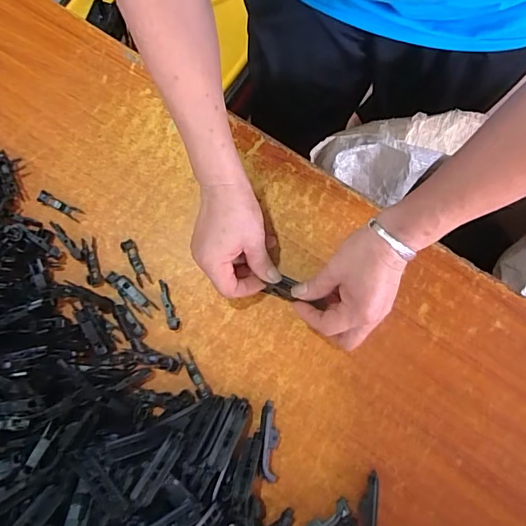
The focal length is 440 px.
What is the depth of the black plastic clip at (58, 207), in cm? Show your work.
Edges: (40, 191), (83, 214)
Actual size ≈ 5.7 cm
Size in the image = √((83 - 40)² + (214 - 191)²) = 49 px
Depth = focal length × actual size / size in the image = 440 × 5.7 / 49 = 51.2 cm
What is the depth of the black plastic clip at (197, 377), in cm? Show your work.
Edges: (186, 349), (209, 395)
Actual size ≈ 5.5 cm
Size in the image = √((209 - 186)² + (395 - 349)²) = 51 px
Depth = focal length × actual size / size in the image = 440 × 5.5 / 51 = 47.5 cm
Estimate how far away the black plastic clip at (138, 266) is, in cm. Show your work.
Edges: (129, 238), (151, 283)
Actual size ≈ 5.6 cm
Size in the image = √((151 - 129)² + (283 - 238)²) = 50 px
Depth = focal length × actual size / size in the image = 440 × 5.6 / 50 = 49.3 cm
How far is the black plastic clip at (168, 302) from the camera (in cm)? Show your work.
Edges: (159, 279), (176, 330)
Actual size ≈ 5.9 cm
Size in the image = √((176 - 159)² + (330 - 279)²) = 54 px
Depth = focal length × actual size / size in the image = 440 × 5.9 / 54 = 48.1 cm
